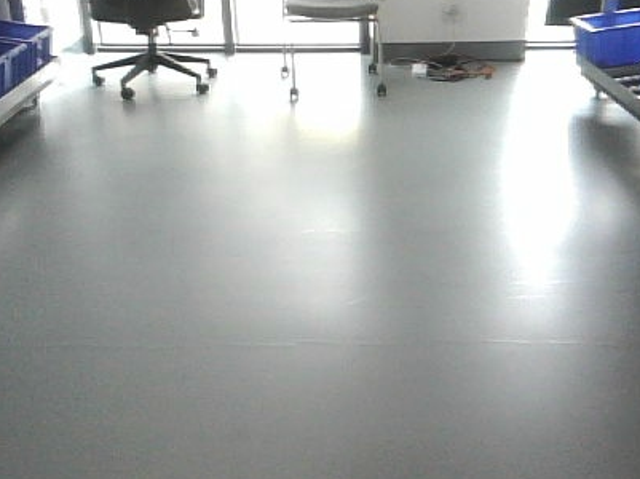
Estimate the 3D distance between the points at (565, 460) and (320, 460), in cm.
45.2
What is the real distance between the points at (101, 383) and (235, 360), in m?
0.28
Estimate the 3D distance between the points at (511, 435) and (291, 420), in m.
0.43
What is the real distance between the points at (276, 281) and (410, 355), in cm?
50.9
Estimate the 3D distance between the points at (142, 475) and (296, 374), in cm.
41.1
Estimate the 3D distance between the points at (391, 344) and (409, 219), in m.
0.67
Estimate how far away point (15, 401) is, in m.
1.61
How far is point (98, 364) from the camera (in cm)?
175.0
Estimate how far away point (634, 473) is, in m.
1.39
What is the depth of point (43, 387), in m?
1.68
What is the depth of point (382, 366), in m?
1.72
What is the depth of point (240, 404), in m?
1.58
